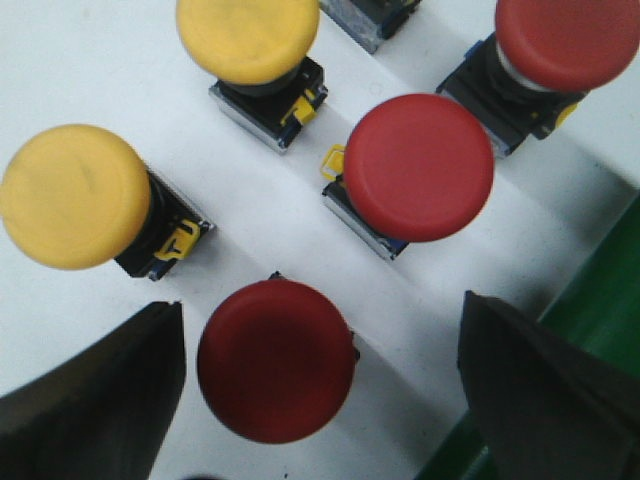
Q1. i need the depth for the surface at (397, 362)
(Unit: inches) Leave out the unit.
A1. 7

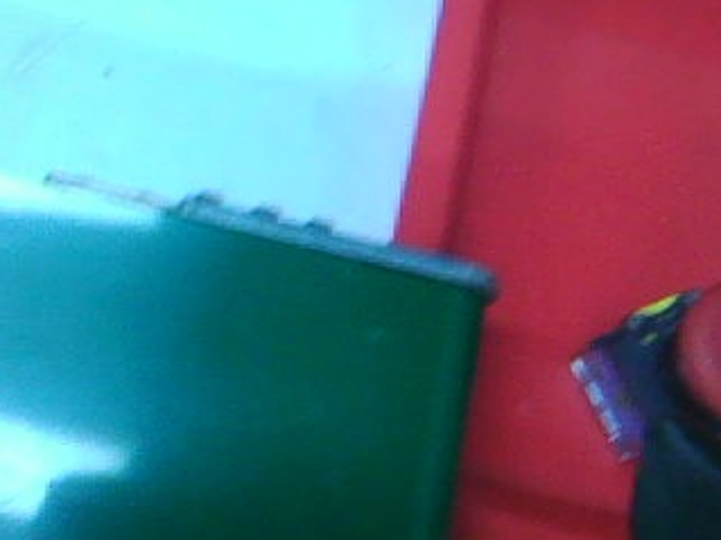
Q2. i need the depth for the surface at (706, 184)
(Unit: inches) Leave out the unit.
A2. 14

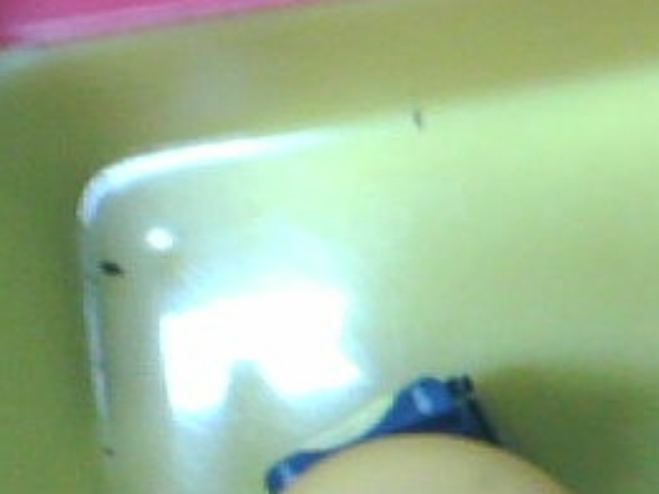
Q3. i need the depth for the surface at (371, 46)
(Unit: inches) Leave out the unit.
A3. 7

